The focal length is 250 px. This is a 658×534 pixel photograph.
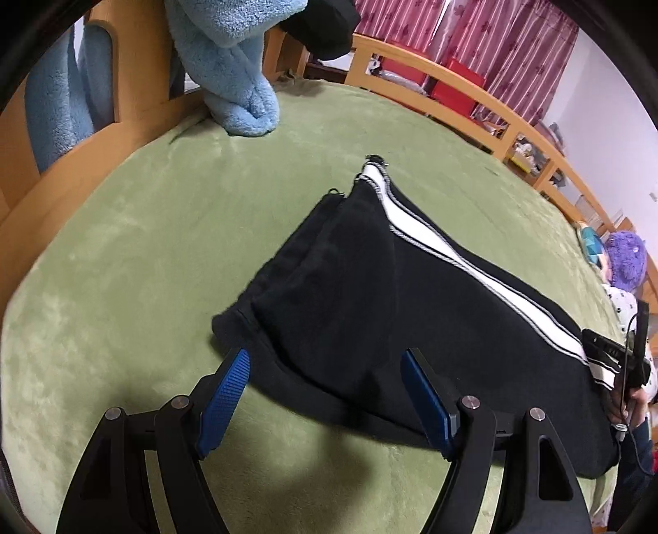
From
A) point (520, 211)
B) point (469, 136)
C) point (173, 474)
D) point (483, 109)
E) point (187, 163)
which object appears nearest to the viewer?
point (173, 474)

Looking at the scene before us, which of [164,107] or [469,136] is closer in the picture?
[164,107]

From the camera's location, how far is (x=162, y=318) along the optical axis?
0.15 m

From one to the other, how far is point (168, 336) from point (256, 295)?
2.71 inches

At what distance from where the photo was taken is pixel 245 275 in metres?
0.19

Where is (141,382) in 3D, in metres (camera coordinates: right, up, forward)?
(-0.116, -0.061, 0.119)

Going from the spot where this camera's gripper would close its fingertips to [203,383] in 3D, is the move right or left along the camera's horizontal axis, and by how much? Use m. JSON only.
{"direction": "left", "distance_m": 0.045}

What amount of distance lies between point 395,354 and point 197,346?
0.14 metres

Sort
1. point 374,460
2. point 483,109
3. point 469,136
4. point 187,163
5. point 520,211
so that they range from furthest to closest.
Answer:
point 483,109
point 469,136
point 520,211
point 187,163
point 374,460

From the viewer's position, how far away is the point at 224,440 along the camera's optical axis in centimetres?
12.0

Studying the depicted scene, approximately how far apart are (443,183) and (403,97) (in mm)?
587

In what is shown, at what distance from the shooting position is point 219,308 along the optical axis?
0.17 meters

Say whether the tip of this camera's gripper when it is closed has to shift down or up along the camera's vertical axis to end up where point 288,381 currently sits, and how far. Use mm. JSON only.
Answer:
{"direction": "down", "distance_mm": 23}

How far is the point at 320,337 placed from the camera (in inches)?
5.99

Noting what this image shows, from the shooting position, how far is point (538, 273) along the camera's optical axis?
37.0 centimetres

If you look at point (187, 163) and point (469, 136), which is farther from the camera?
point (469, 136)

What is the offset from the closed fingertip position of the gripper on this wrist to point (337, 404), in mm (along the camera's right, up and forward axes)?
(7, -38, 14)

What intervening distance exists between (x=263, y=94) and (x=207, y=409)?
1.414ft

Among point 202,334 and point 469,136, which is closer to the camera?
point 202,334

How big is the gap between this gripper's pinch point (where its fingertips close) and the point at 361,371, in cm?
3.5

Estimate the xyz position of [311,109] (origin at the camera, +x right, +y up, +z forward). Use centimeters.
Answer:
(-3.6, 43.4, 51.0)

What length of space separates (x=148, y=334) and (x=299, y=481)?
0.14m

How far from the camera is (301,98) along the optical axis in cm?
56.0

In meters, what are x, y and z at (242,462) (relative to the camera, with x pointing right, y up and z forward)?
(-0.049, -0.102, 0.115)

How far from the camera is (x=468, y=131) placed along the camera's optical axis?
75.2 cm

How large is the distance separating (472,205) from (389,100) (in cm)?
59.7

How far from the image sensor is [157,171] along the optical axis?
238 millimetres
